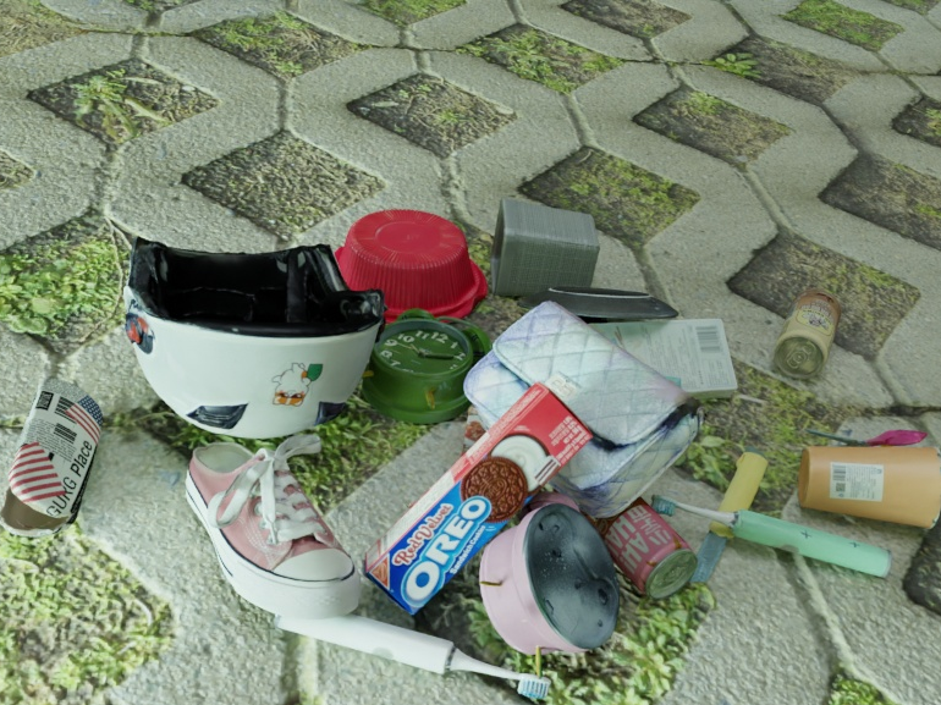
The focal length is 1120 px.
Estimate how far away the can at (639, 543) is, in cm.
98.9
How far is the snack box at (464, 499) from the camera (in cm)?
90.1
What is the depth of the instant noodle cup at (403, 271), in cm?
128.6
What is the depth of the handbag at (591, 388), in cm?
99.0
